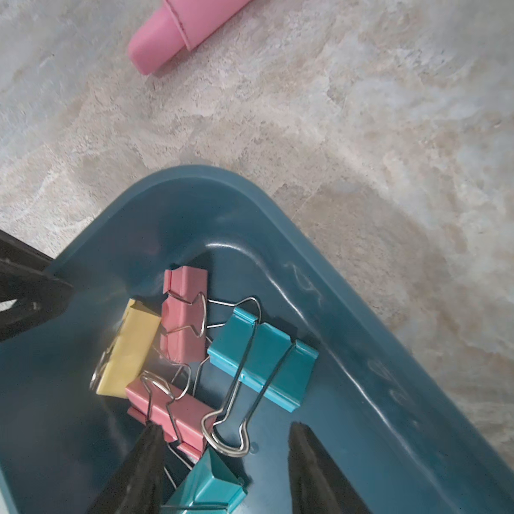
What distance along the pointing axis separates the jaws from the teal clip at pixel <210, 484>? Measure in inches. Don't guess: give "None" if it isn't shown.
0.9 inches
